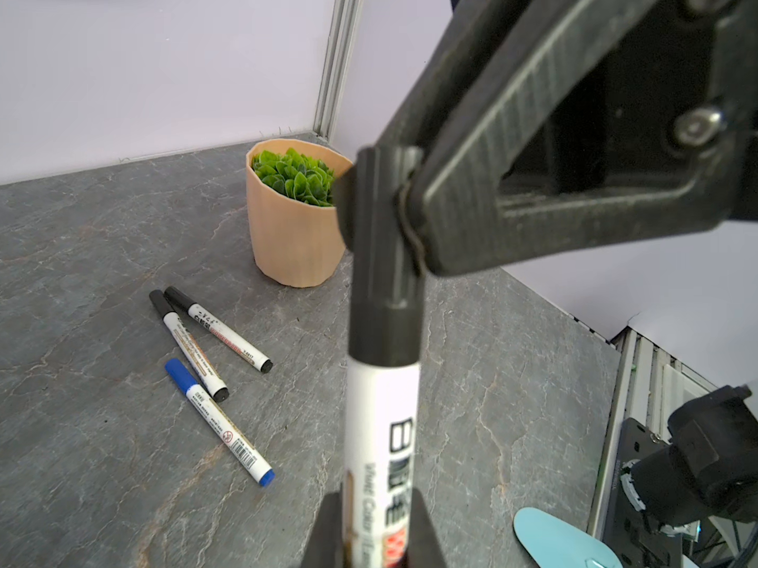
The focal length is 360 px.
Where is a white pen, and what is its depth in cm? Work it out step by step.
Pixel: (232, 338)
Opposite edges: (166, 288), (270, 369)
Span in the image = √((270 - 166)² + (369 - 288)²) = 132 px
Physical span ≈ 13.8 cm
Depth = focal length × physical span / span in the image = 360 × 13.8 / 132 = 37.6 cm
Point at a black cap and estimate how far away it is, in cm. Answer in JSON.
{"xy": [158, 299], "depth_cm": 36.1}
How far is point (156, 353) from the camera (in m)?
0.335
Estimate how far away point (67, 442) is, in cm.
26.8
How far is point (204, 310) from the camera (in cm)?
36.7
